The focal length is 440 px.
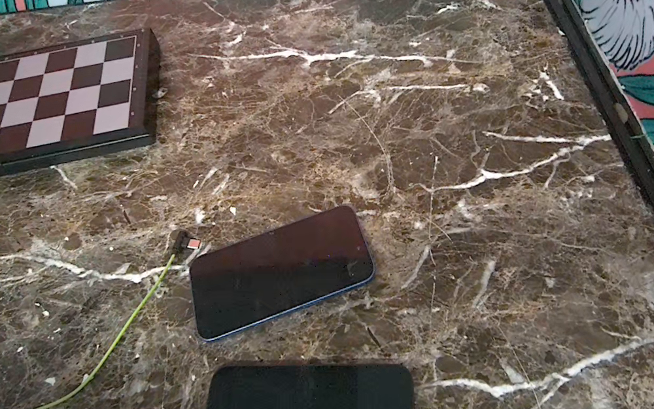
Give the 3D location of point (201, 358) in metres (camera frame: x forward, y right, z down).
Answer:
(0.347, -0.095, 0.110)

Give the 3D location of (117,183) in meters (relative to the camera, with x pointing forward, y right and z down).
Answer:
(0.440, -0.202, -0.020)

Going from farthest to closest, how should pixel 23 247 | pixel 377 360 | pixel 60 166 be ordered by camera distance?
pixel 60 166 > pixel 23 247 > pixel 377 360

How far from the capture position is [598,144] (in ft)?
1.312

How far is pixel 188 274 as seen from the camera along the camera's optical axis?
1.258 feet

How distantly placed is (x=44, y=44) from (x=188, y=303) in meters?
0.395

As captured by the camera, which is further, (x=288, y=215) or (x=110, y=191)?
(x=110, y=191)

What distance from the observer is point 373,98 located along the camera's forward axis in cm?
45.8

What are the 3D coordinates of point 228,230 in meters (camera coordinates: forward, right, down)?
(0.400, -0.086, 0.021)

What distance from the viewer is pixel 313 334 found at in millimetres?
347

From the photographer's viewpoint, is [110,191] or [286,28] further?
[286,28]

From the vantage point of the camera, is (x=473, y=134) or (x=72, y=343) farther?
(x=473, y=134)

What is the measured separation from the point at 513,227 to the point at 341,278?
0.506 feet

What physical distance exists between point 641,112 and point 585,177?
0.147 metres

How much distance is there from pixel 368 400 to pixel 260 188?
0.656 ft

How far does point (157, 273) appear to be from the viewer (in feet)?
1.271

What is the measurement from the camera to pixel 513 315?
1.098ft

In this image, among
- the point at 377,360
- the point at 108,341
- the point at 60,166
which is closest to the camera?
the point at 377,360

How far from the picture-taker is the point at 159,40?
539mm

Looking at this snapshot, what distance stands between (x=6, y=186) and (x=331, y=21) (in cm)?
38.1

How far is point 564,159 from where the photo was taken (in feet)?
1.302

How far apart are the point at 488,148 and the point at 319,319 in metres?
0.218

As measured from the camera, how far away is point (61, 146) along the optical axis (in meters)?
0.440
